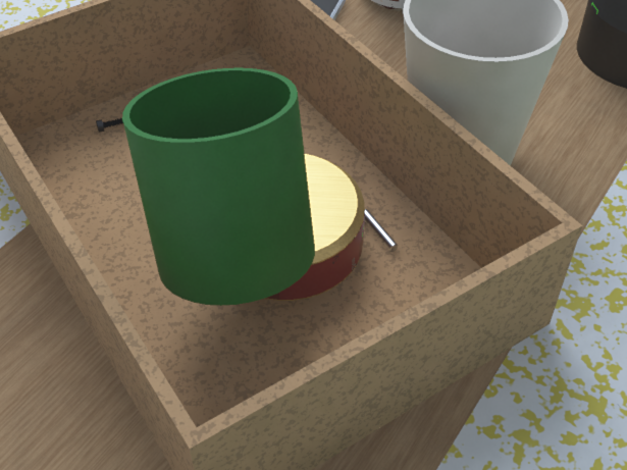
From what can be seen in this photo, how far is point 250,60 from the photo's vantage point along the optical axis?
587mm

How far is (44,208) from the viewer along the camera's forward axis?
393 millimetres

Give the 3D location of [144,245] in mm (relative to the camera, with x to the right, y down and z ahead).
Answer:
(-95, 6, 473)

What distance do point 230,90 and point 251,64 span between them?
19.3 cm

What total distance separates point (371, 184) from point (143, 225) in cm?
13.7

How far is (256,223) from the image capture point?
357 mm

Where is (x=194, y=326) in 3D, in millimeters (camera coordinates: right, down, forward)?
(-62, 47, 435)

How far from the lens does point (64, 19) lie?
502 mm

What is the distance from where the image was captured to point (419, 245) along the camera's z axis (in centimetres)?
47.2

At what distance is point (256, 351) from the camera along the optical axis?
1.396 feet

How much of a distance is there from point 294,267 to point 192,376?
82mm

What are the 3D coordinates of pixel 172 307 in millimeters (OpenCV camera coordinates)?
(-74, 38, 444)

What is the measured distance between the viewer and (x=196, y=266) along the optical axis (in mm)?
366

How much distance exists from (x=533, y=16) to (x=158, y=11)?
9.18 inches

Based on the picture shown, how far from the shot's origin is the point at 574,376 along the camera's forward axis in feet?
1.38

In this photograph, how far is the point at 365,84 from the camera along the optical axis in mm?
483

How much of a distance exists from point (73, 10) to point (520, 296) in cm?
31.1
